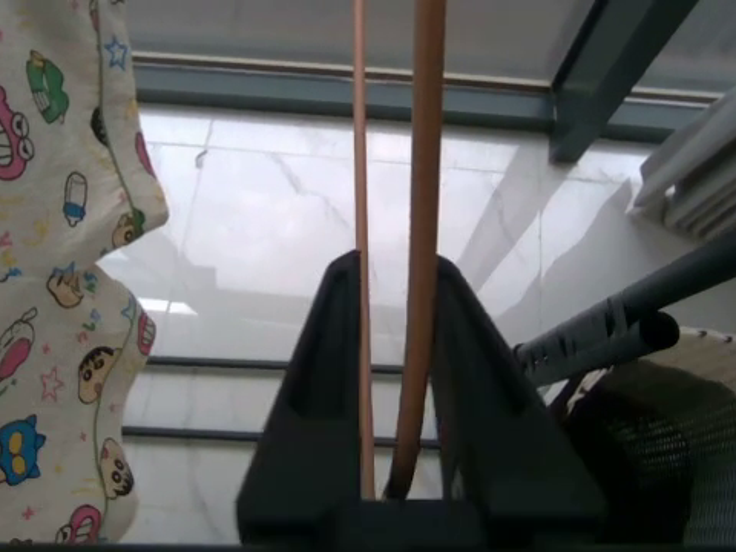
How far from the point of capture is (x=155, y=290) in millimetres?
1078

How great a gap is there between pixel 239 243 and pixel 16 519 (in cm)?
86.4

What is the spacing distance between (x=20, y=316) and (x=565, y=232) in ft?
3.692

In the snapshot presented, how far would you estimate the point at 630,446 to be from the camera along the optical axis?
0.954 metres

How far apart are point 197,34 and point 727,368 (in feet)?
4.155

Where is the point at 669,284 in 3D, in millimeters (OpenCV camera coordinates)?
(174, 5, 291)

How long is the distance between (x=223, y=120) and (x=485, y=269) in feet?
2.475

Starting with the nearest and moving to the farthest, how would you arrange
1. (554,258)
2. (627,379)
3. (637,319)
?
(637,319)
(627,379)
(554,258)

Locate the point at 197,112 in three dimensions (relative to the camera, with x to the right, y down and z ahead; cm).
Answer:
(-44.2, -42.4, 125.9)

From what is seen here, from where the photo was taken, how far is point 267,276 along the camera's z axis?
1.107 m

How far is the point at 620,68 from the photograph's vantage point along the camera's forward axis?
3.077 ft

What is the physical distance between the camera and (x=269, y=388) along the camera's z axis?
3.367 feet

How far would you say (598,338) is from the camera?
0.368 meters

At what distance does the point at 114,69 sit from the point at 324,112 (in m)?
0.892

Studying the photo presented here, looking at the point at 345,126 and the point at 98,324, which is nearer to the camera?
the point at 98,324

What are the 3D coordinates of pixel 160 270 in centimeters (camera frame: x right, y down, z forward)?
(-46.8, -1.3, 109.5)

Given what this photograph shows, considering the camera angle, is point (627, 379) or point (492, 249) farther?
point (492, 249)

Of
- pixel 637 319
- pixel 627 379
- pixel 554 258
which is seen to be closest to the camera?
pixel 637 319

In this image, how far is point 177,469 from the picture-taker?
3.156 ft

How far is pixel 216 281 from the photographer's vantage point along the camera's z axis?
1.096m

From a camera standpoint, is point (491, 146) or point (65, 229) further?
point (491, 146)

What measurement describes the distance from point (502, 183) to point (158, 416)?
0.950m

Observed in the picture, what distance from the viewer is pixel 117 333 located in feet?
1.432
